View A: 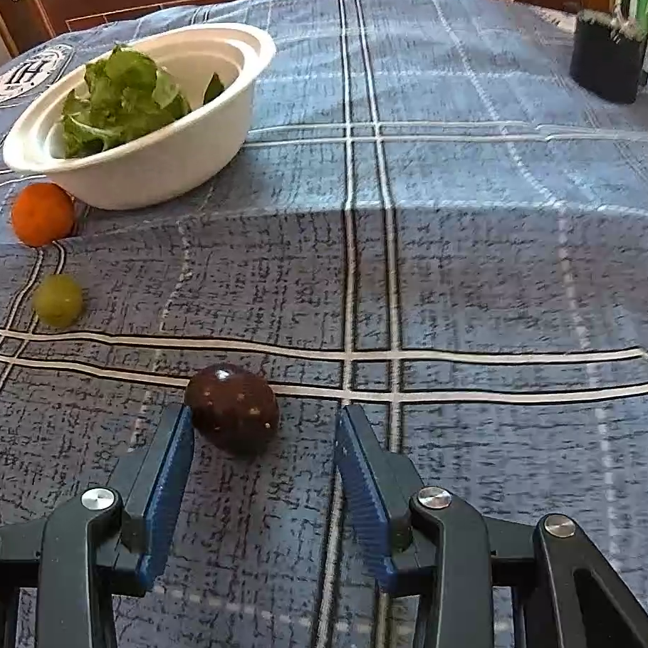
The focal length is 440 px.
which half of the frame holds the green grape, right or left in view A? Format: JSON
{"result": "left"}
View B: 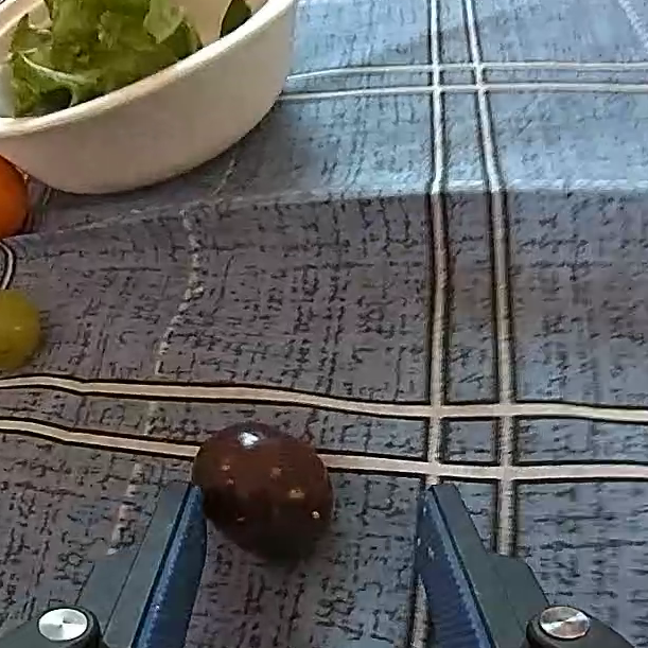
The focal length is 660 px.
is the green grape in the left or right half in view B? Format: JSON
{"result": "left"}
